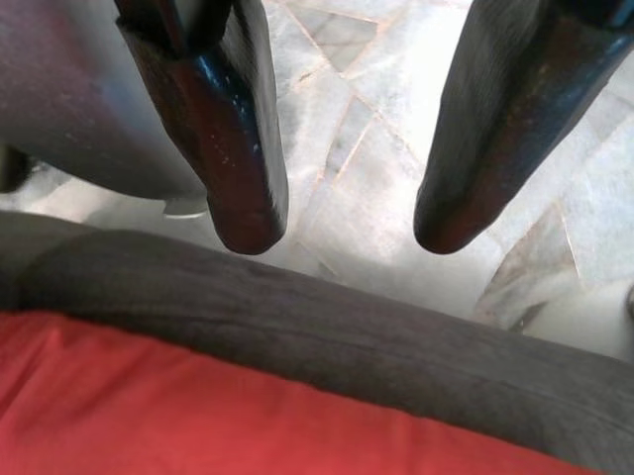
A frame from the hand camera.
Query: Find the distance between the spot at column 265, row 299 and the camera. (in cm)
Result: roughly 26.9 cm
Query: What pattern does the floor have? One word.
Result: Marbled
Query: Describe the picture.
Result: Two dark, shiny gripper fingers point down over a pale marbled floor, with a dark grey padded edge and red fabric below them.
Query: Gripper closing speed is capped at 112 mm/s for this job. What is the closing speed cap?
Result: 112 mm/s
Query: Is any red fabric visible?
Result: Yes, there is red fabric at the bottom left.
